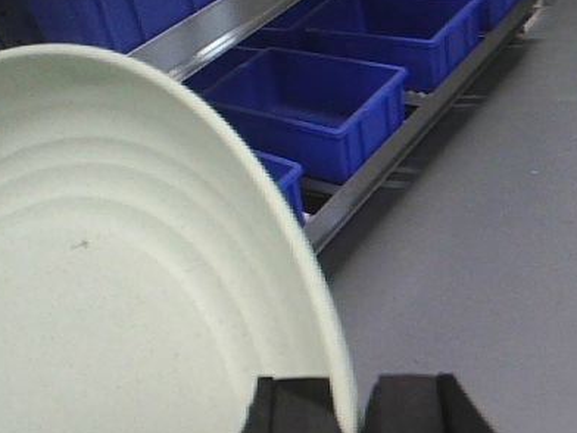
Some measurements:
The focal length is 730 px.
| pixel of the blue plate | not in this picture |
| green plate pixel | (78,340) |
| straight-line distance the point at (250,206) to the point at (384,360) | 1.45 metres |
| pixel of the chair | chair not found |
